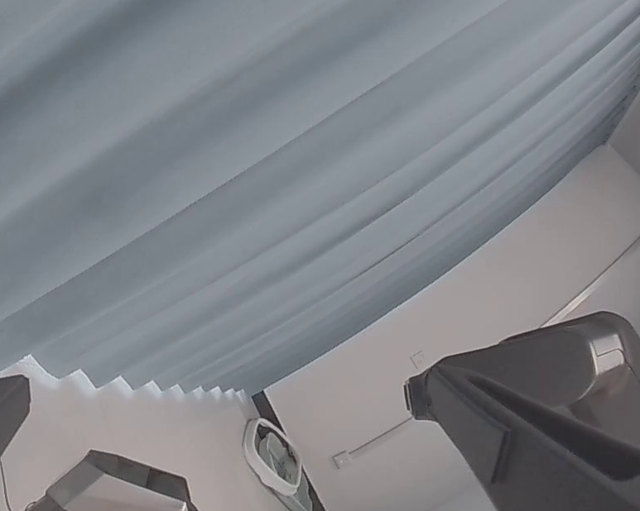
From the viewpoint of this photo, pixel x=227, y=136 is 59.3 centimeters away.
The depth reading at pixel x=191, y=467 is 146.3 centimeters.
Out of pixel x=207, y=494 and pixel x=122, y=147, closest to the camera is pixel x=122, y=147.
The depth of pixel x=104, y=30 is 38.5 centimeters.
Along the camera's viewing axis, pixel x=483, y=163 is 136.7 centimeters out.
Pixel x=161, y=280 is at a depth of 81.9 centimeters.
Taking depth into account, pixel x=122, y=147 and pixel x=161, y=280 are 33.2 centimeters apart.
